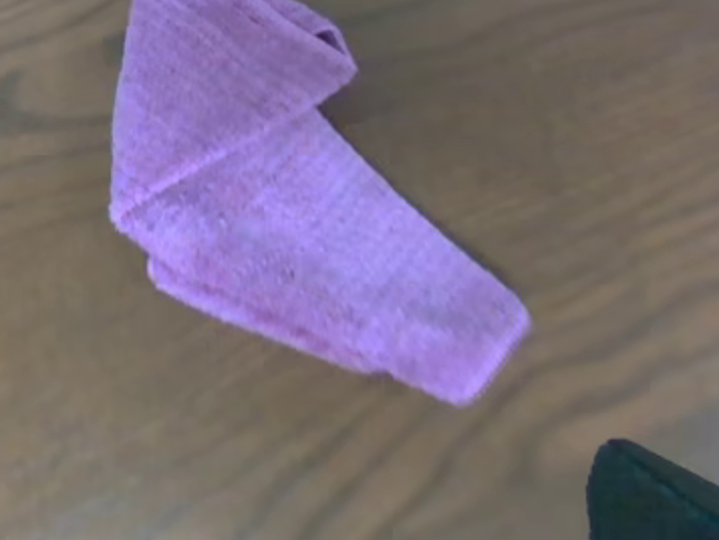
The photo places the point at (x=522, y=538) at a depth of 30.7 cm.
distance from the point at (x=369, y=432) to the point at (x=522, y=538) is roughly 8.1 cm
The distance of the point at (x=587, y=297) from the point at (x=180, y=428) is about 20.4 cm.
